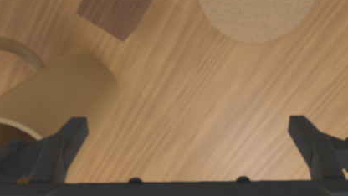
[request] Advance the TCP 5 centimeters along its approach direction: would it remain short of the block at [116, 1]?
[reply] yes
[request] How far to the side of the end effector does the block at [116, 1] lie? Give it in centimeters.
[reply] left by 4.7 centimeters
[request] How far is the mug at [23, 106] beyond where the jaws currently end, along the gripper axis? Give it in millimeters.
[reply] 19 millimeters
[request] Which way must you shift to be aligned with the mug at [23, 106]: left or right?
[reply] left
